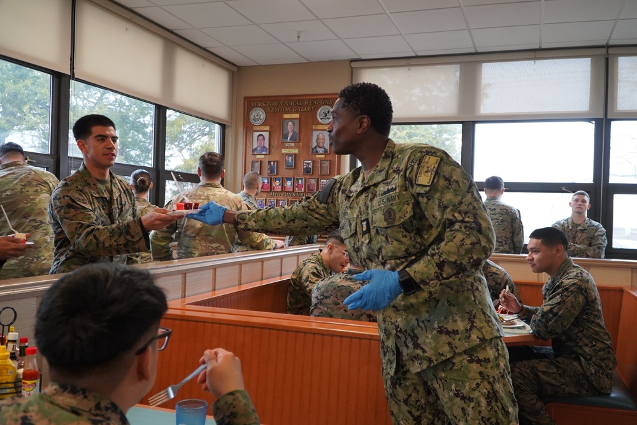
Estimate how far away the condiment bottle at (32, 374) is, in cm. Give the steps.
Edge pixels: (30, 346), (30, 395)
Real size ≈ 12.6 cm
Size in the image = 395 - 346 = 49 px
Focal length ≈ 520 px
Depth = focal length * real size / size in the image = 520 * 12.6 / 49 = 133.7 cm
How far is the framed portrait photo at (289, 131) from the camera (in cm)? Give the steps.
Edge pixels: (290, 118), (290, 142)
Real size ≈ 34.4 cm
Size in the image = 142 - 118 = 24 px
Depth = focal length * real size / size in the image = 520 * 34.4 / 24 = 745.3 cm
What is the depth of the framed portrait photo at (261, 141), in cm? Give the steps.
Edge pixels: (260, 131), (260, 154)
Real size ≈ 34.4 cm
Size in the image = 154 - 131 = 23 px
Depth = focal length * real size / size in the image = 520 * 34.4 / 23 = 777.7 cm
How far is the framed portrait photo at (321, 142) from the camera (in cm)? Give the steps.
Edge pixels: (320, 130), (320, 153)
Real size ≈ 33.3 cm
Size in the image = 153 - 130 = 23 px
Depth = focal length * real size / size in the image = 520 * 33.3 / 23 = 752.9 cm
